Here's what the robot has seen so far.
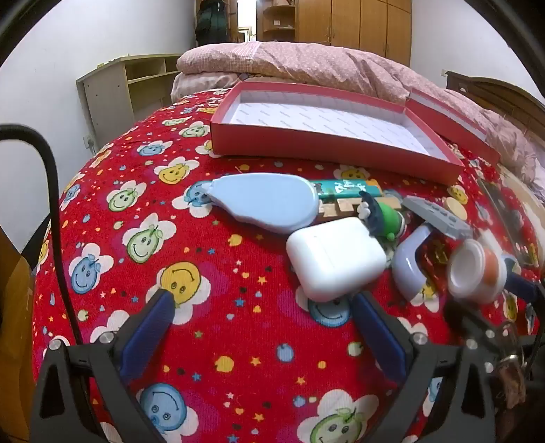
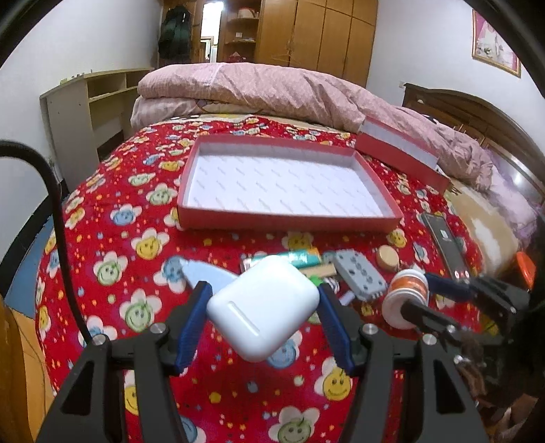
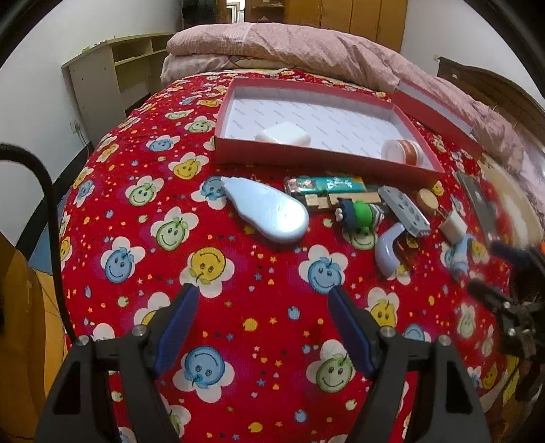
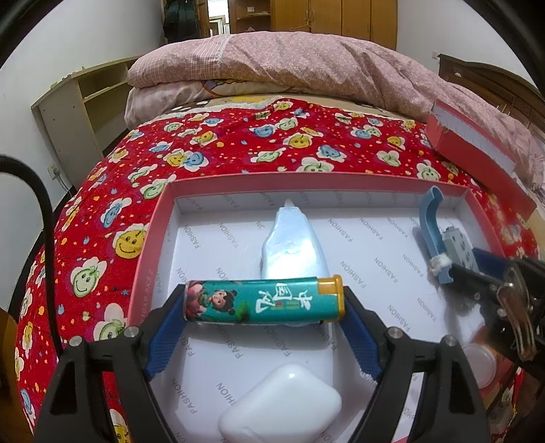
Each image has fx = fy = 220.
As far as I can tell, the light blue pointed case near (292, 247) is 12.5 centimetres from the camera.
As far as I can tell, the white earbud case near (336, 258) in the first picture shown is 10.5 centimetres from the camera.
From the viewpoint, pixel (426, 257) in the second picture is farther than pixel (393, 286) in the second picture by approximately 9.5 centimetres.
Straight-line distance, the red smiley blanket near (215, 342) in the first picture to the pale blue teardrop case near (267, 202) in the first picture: 8.8 centimetres.
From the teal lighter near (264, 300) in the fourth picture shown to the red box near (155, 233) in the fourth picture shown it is 7.5 centimetres.
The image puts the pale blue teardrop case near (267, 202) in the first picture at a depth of 13.5 centimetres.
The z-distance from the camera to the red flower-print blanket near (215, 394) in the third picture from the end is 11.8 centimetres.
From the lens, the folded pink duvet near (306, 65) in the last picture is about 46.2 centimetres away.
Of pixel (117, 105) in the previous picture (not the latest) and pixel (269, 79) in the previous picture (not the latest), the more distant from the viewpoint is pixel (117, 105) in the previous picture (not the latest).
